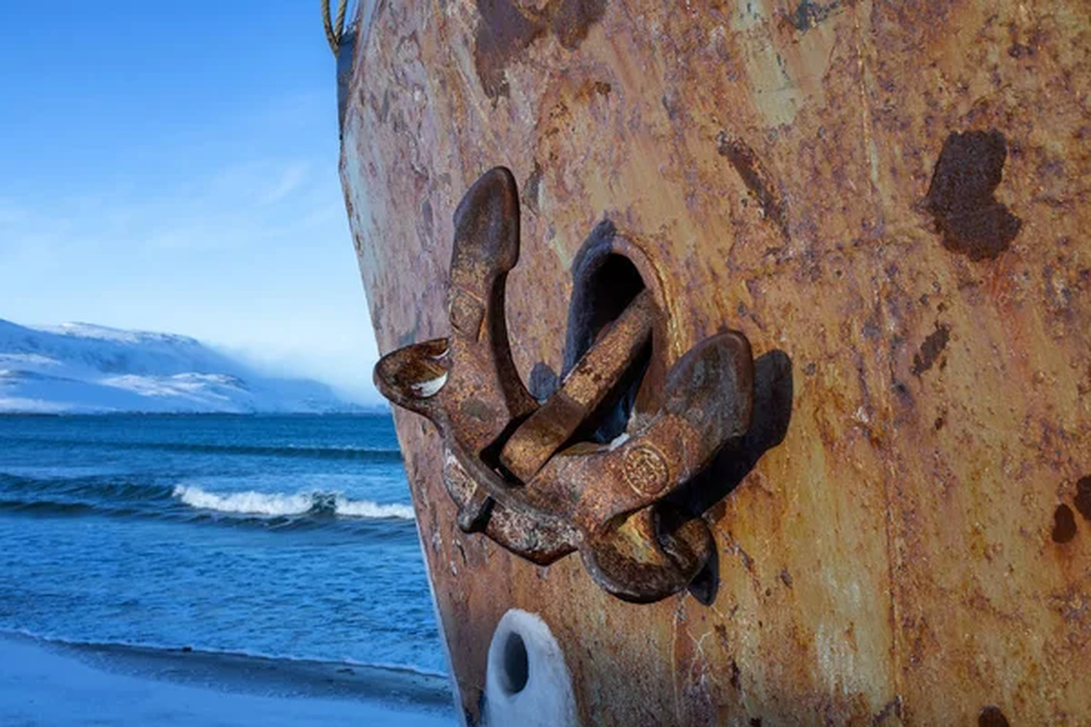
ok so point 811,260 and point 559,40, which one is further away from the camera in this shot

Farther: point 559,40

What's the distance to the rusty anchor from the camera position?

13.6 feet or so.

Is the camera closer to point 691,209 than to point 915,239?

No

